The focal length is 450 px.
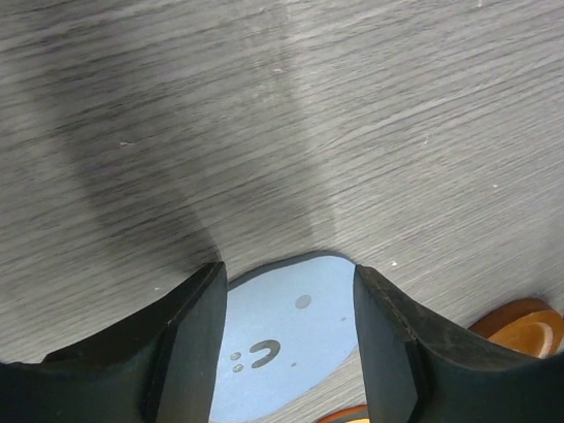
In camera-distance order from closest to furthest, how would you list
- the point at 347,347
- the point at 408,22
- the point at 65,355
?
the point at 65,355 < the point at 408,22 < the point at 347,347

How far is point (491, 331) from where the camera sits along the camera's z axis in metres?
0.24

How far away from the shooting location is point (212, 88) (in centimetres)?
11.9

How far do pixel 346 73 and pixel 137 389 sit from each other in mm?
104

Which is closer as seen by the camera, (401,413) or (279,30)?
(401,413)

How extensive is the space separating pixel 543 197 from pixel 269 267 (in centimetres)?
14.4

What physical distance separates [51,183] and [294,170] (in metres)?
0.07

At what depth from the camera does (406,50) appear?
137 mm

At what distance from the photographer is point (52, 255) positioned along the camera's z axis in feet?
0.41

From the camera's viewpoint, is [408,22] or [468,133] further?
[468,133]

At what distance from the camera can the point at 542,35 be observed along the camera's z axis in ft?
0.52

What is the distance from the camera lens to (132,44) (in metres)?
0.11

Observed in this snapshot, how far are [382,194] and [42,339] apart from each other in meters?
0.12

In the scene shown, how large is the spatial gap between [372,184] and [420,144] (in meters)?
0.02

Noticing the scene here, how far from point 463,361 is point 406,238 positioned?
12.3 centimetres

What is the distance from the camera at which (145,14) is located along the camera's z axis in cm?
10.4

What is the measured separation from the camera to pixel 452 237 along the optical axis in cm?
19.7

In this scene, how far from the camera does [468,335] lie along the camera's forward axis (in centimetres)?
8.3

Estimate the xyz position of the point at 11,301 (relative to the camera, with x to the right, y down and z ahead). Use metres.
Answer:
(-0.076, 0.025, 0.127)

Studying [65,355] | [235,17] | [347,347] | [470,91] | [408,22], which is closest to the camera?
[65,355]

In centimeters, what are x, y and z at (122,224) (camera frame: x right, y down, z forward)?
(-4.6, 0.4, 12.8)

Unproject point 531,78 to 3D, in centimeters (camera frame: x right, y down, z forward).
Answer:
(9.5, -5.1, 16.6)

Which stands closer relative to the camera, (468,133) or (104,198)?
(104,198)
